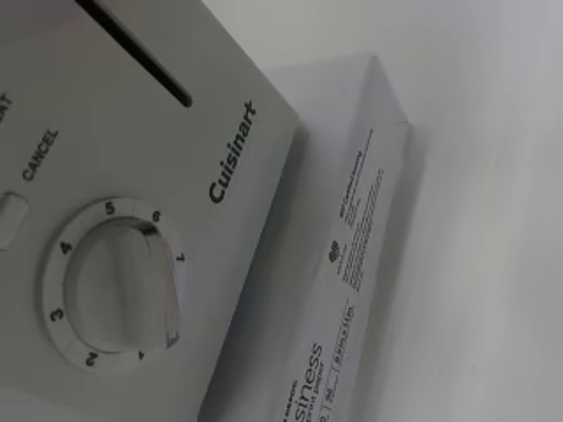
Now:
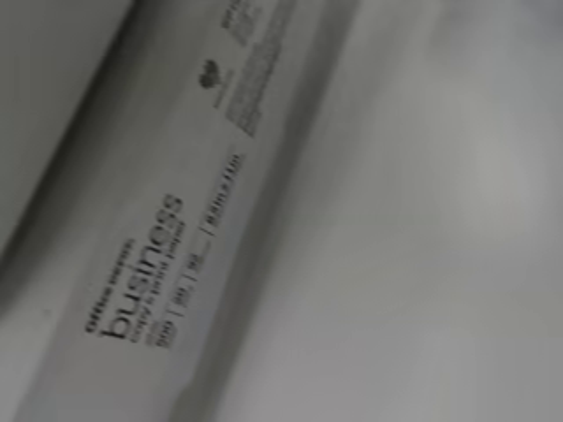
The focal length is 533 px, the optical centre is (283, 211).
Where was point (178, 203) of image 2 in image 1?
[320, 349]
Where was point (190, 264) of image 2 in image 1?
[327, 397]
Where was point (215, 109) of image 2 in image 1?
[337, 275]
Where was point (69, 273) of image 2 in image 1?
[257, 410]
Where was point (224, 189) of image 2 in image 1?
[344, 334]
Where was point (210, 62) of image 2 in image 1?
[334, 242]
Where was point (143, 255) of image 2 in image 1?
[302, 392]
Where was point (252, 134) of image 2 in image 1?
[358, 289]
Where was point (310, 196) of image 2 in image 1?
[405, 334]
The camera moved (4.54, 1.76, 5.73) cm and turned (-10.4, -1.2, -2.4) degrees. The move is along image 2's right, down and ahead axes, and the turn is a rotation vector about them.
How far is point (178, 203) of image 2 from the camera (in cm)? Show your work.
Match in image 1: (320, 349)
Lens distortion: small
Without the rotation = (320, 349) rotated by (10.4, 1.2, 2.4) degrees = (326, 251)
Disparity in x = 326 - 178 = 148 px
Pixels from centre = 326 - 283 = 43 px
Depth = (focal length · move right - pixels from centre · move ahead) / disparity = (533 · 4.54 - 43 · 5.73) / 148 = (2419.82 - 246.39) / 148 = 2173.43 / 148 = 14.7 cm
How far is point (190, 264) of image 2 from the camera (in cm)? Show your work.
Match in image 1: (327, 397)
Lens distortion: small
Without the rotation = (327, 397) rotated by (10.4, 1.2, 2.4) degrees = (331, 296)
Disparity in x = 331 - 190 = 141 px
Pixels from centre = 331 - 283 = 48 px
Depth = (focal length · move right - pixels from centre · move ahead) / disparity = (533 · 4.54 - 48 · 5.73) / 141 = (2419.82 - 275.04) / 141 = 2144.78 / 141 = 15.2 cm
